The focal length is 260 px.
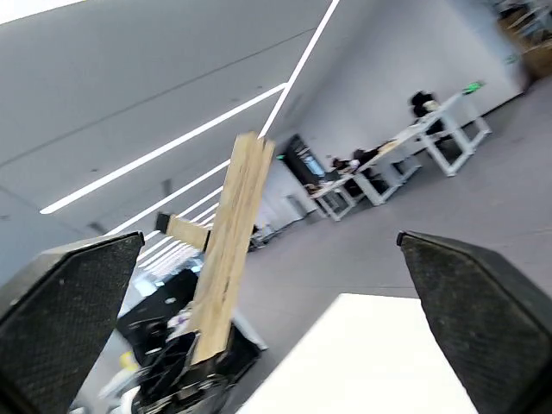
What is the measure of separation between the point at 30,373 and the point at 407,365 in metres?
0.49

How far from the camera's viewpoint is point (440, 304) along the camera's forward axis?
0.256ft

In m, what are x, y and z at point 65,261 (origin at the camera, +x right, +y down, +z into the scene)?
(-0.052, 0.010, 0.067)

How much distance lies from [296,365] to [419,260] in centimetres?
65.2

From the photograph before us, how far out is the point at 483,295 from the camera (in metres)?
0.06

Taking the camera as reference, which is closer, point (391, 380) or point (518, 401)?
point (518, 401)

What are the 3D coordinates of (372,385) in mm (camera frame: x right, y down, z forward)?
(168, 271, 443)

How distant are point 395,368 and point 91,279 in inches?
19.59

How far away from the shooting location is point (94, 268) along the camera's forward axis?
0.246 ft

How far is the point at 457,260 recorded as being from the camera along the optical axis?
0.220ft

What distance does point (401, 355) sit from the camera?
450 millimetres

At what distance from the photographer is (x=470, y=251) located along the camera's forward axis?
0.218 ft

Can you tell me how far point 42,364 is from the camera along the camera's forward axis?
0.07m

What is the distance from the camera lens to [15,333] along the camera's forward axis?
0.06m

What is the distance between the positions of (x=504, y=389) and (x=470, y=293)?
2.3 cm

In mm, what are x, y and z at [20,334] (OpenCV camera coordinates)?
(-61, 27, 63)

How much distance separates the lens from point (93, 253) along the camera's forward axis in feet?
0.24

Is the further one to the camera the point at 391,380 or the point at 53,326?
the point at 391,380

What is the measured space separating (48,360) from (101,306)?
0.057ft
